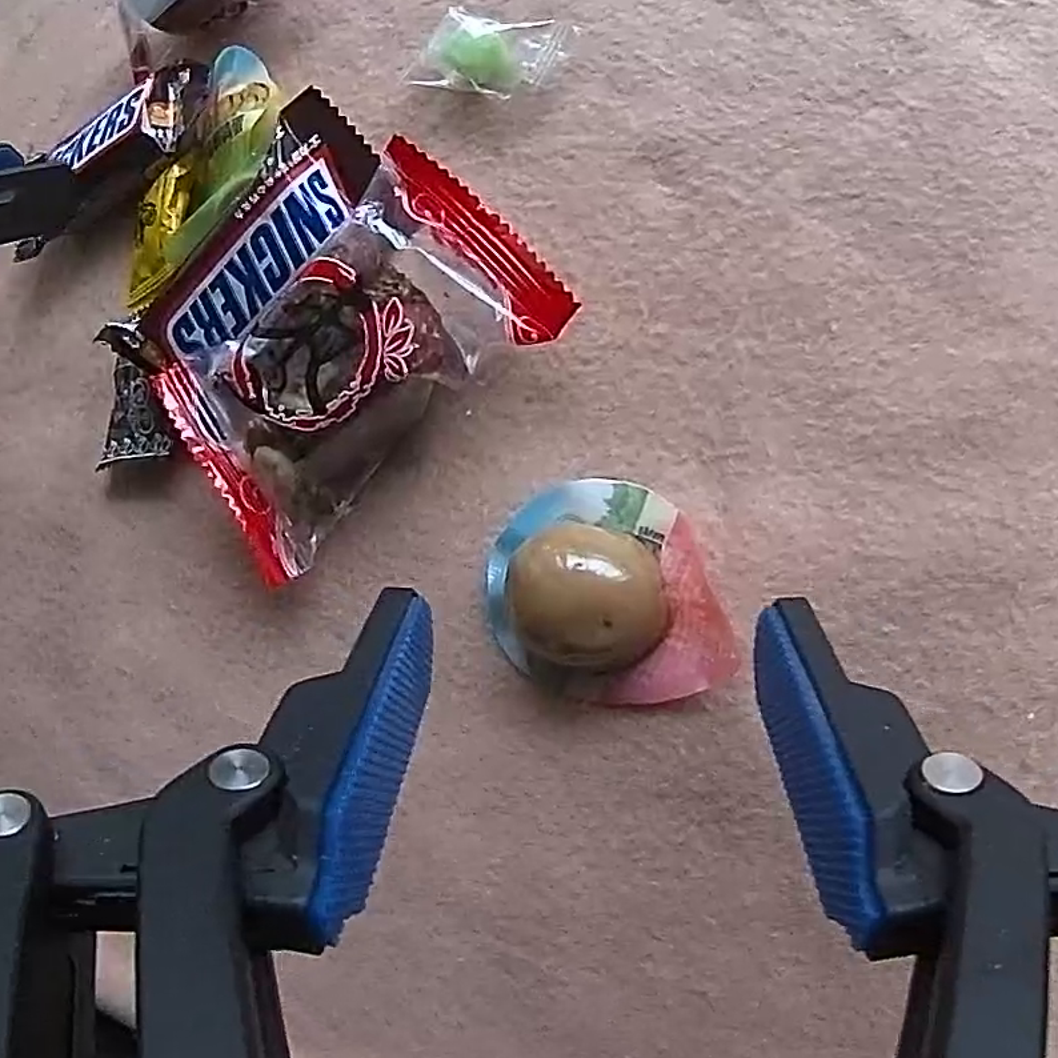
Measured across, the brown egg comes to 1.1 in.
